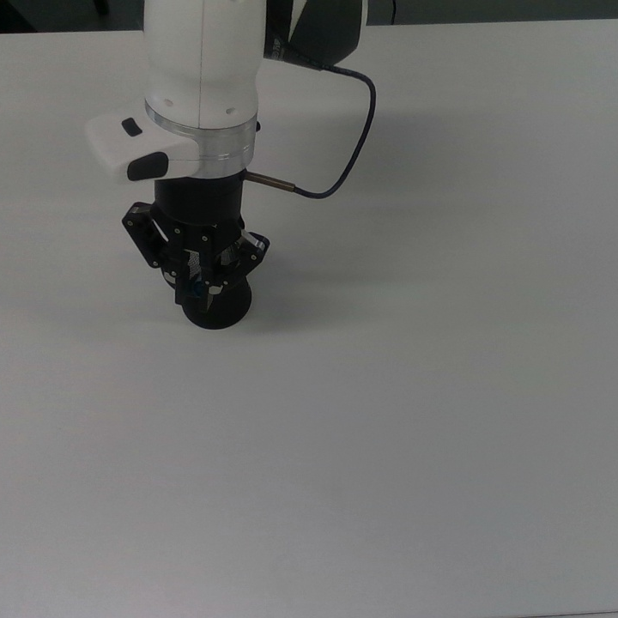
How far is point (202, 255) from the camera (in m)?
0.703
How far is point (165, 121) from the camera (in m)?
0.586
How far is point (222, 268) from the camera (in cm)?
73.7
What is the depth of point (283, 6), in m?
0.608
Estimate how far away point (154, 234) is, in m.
0.721
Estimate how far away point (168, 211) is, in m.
0.654
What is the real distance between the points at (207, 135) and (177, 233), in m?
0.129
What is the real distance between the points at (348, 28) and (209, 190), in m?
0.175
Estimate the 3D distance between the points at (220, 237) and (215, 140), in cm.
12.1
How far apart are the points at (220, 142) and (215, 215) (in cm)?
7.9
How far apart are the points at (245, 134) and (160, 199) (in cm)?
10.4
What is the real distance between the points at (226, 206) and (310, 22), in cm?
16.6
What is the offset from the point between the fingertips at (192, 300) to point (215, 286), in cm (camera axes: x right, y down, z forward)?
2.9, -1.4, -2.9
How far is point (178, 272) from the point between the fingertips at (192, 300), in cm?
4.5
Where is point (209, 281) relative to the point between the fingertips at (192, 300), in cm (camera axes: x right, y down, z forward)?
2.6, -1.8, -4.0
